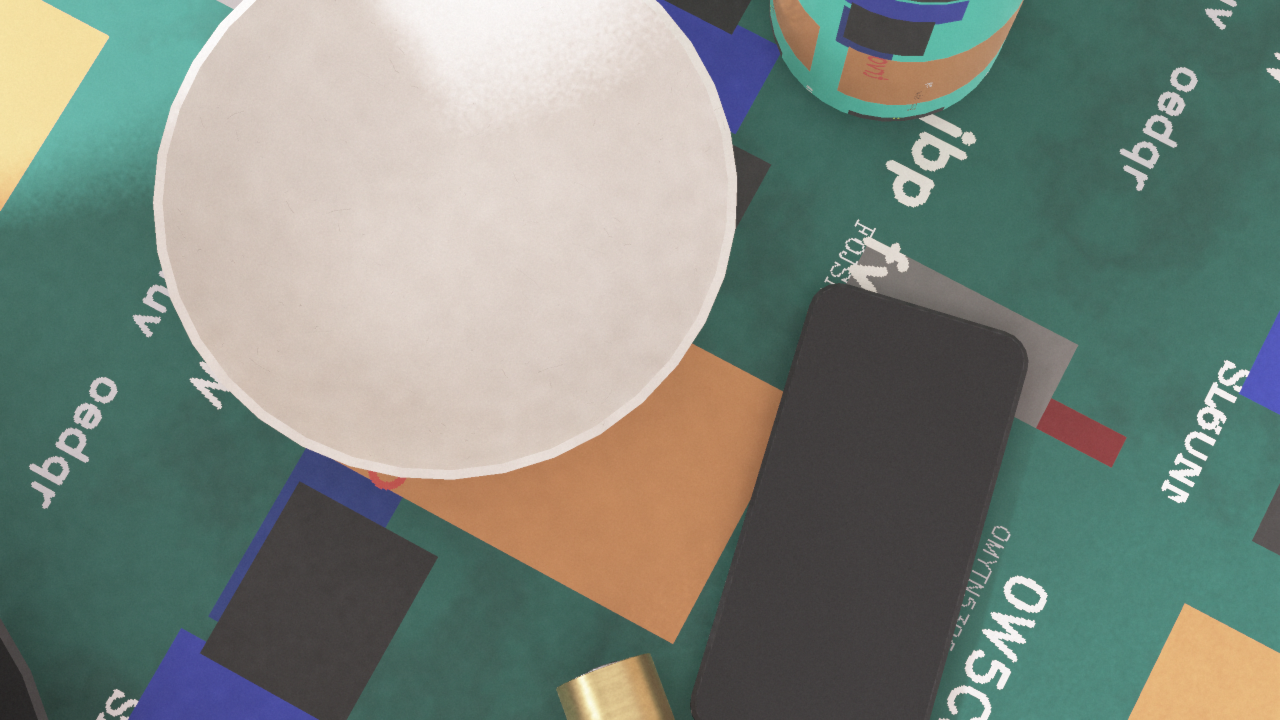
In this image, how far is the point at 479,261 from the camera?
2.481 feet

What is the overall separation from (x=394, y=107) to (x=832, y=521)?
0.689 feet

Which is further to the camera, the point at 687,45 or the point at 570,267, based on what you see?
the point at 570,267

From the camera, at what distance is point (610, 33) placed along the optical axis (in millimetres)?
734

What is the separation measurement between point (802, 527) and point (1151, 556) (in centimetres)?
12.0

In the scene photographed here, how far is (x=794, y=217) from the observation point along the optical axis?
0.764m

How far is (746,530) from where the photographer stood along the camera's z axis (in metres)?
0.733

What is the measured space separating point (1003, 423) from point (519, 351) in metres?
0.167

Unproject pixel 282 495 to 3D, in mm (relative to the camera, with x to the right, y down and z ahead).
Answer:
(-122, 46, 743)

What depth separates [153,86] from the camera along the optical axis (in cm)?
77.4

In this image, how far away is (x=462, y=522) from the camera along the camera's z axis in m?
0.741

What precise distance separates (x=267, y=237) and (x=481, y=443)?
0.350 feet

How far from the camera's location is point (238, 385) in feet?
2.246

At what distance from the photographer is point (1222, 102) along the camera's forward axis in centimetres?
77.2

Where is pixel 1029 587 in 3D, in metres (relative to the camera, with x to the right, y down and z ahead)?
(0.132, 0.077, 0.737)

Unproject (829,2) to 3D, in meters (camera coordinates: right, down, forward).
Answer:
(0.060, -0.112, 0.684)

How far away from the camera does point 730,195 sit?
697 mm

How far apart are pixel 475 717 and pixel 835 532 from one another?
136 millimetres

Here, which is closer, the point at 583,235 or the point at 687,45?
the point at 687,45

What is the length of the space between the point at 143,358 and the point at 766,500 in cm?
22.1
